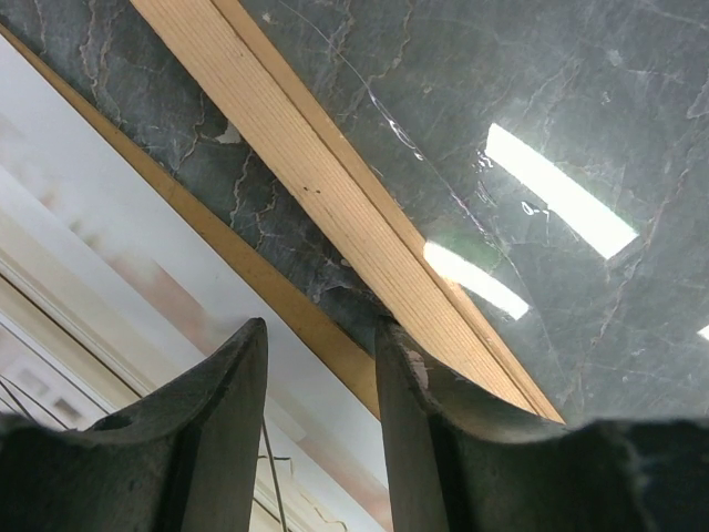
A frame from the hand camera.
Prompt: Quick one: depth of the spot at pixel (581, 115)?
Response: The estimated depth of the spot at pixel (581, 115) from the camera is 5.4 in.

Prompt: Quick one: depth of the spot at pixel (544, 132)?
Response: The estimated depth of the spot at pixel (544, 132) from the camera is 5.5 in.

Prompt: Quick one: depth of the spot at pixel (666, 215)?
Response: The estimated depth of the spot at pixel (666, 215) from the camera is 5.8 in.

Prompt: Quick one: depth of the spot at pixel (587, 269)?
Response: The estimated depth of the spot at pixel (587, 269) from the camera is 6.0 in.

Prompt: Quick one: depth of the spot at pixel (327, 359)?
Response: The estimated depth of the spot at pixel (327, 359) from the camera is 6.1 in.

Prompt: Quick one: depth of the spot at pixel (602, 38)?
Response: The estimated depth of the spot at pixel (602, 38) from the camera is 5.2 in.

